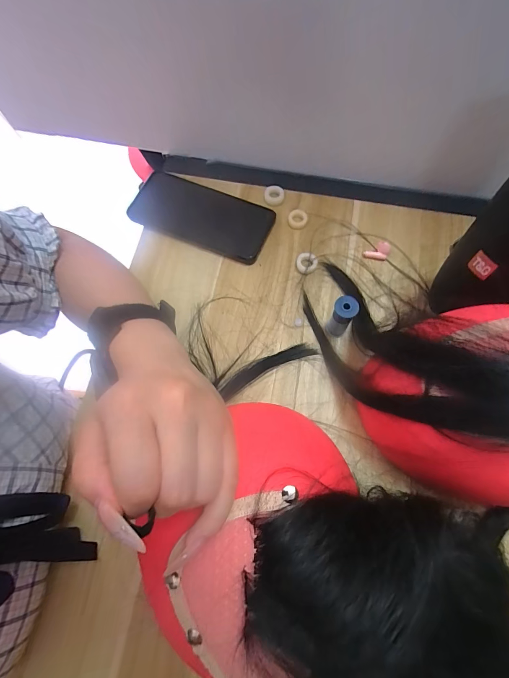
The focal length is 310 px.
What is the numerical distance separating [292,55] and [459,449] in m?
0.302

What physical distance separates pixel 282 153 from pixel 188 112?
0.355ft

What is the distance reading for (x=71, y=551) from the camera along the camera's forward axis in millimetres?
238

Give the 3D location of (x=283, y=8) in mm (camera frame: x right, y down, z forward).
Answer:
(18, -185, 195)

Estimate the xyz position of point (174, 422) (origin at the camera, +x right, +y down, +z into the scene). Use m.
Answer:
(-0.038, 0.042, 0.153)

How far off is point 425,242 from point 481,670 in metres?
0.384

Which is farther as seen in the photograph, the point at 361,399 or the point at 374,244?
the point at 374,244

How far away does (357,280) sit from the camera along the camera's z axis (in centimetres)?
35.7

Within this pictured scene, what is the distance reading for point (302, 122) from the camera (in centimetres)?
33.2

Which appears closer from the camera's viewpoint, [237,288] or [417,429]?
[417,429]

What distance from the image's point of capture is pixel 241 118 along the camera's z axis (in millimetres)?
344

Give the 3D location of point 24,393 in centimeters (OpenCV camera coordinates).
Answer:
(-17.2, 4.4, 24.9)

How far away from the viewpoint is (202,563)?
0.517 feet

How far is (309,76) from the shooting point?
0.269 metres

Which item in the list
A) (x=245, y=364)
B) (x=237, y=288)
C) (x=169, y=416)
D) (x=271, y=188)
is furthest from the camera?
(x=271, y=188)

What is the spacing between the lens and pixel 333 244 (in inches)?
14.63

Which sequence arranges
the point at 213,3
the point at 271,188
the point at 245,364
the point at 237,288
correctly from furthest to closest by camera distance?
1. the point at 271,188
2. the point at 237,288
3. the point at 245,364
4. the point at 213,3

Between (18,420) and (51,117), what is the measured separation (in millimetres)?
390

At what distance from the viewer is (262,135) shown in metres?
0.362

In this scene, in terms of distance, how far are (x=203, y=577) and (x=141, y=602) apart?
146 mm

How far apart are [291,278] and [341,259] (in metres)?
0.065

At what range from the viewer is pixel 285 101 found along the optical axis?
1.001 feet

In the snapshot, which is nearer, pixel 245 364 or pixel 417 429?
pixel 417 429
